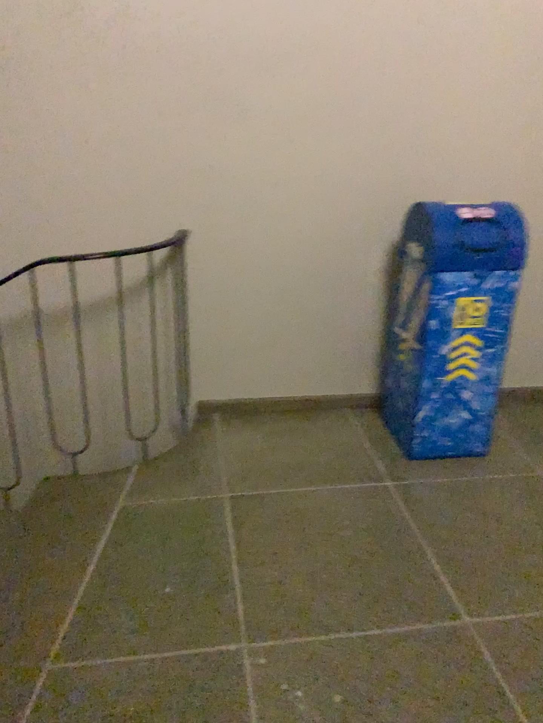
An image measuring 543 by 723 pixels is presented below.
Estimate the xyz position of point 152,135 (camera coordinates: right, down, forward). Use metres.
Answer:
(-0.49, -0.91, 2.51)

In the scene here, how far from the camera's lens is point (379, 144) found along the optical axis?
8.70ft

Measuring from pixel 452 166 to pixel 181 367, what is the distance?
5.13 ft

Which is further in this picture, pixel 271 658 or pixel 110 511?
pixel 110 511

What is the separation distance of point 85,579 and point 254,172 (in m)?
1.75

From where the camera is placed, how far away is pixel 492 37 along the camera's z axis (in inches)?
102

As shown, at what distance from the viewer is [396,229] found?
112 inches

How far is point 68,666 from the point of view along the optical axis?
5.32ft

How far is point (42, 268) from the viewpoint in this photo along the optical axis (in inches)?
103

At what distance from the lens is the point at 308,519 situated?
7.34 feet

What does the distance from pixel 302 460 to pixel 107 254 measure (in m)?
1.19

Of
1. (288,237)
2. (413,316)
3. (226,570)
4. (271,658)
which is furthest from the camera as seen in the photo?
(288,237)

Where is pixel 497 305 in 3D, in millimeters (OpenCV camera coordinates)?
(877, -188, 2314)

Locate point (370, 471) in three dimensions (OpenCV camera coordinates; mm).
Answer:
(426, 503, 2553)

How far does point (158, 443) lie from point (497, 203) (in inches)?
73.9

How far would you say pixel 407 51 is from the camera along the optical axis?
2.53 m

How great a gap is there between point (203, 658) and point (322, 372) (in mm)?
1602

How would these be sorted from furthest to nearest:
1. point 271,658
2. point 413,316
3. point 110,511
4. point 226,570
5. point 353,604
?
point 413,316 > point 110,511 > point 226,570 > point 353,604 > point 271,658

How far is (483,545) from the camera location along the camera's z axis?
6.95 ft

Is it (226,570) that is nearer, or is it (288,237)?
(226,570)

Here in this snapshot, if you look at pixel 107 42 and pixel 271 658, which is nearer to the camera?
pixel 271 658

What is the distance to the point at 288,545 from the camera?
2102mm

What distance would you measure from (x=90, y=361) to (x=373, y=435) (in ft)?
4.51
